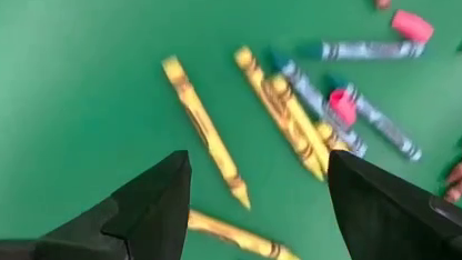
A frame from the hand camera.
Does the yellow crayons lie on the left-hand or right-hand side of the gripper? left
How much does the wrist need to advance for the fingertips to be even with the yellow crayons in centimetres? approx. 7.8 centimeters
